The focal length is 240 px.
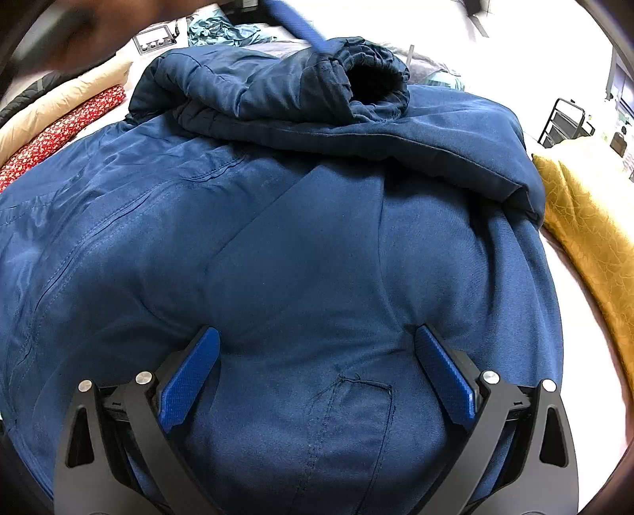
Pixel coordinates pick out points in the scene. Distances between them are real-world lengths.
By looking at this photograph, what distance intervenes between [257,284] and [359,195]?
75 millimetres

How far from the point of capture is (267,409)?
7.9 centimetres

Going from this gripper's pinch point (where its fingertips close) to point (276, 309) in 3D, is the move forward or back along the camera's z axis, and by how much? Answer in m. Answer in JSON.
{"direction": "back", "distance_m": 0.026}

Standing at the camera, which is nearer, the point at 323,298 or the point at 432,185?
the point at 323,298

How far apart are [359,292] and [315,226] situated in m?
0.04

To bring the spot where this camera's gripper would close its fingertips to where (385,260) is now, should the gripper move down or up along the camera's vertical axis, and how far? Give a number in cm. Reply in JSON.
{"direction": "up", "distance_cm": 3.5}

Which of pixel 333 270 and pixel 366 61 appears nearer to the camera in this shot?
pixel 333 270

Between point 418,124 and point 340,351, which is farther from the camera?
point 418,124

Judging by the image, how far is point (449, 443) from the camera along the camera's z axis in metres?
0.06

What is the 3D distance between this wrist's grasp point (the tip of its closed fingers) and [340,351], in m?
0.04

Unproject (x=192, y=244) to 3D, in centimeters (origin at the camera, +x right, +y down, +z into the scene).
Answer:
(-6.4, -0.7, 11.6)

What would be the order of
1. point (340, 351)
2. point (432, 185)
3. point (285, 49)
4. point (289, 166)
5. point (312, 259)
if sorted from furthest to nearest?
1. point (285, 49)
2. point (289, 166)
3. point (432, 185)
4. point (312, 259)
5. point (340, 351)

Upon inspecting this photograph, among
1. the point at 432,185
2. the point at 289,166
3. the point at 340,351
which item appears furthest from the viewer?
the point at 289,166

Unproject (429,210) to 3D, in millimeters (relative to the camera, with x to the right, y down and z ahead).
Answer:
(64, -27, 126)

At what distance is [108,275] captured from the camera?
8.4 centimetres

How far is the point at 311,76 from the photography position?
0.446ft

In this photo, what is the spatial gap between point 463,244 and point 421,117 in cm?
9.8

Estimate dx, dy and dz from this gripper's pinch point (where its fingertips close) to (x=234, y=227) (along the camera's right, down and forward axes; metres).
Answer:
(-0.047, -0.054, 0.005)

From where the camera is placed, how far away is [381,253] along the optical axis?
0.12 m

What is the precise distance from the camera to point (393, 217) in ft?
0.42

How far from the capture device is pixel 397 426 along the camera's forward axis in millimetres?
71

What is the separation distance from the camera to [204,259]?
0.12 metres

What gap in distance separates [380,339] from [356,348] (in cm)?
1.1

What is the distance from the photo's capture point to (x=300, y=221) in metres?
0.13

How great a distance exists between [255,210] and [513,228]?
0.520ft

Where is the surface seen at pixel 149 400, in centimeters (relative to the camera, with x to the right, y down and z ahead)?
(-5.2, 4.5, 5.4)

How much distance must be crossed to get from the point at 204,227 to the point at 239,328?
0.06 meters
